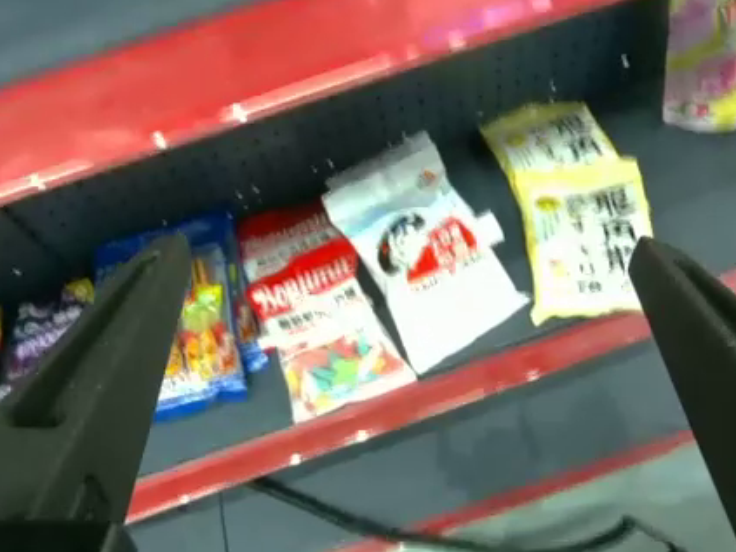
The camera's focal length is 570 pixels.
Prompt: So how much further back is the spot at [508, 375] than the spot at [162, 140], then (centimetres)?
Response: My estimate is 35 cm.

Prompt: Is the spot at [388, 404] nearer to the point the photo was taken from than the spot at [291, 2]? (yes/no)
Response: No.

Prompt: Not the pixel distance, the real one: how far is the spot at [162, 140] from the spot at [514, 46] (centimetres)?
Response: Close to 53 cm.

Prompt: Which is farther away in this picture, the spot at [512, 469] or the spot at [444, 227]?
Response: The spot at [512, 469], by depth.

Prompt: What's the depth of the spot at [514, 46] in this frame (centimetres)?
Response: I'd estimate 65 cm.

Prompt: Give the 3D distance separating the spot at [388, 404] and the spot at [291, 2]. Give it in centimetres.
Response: About 43 cm.

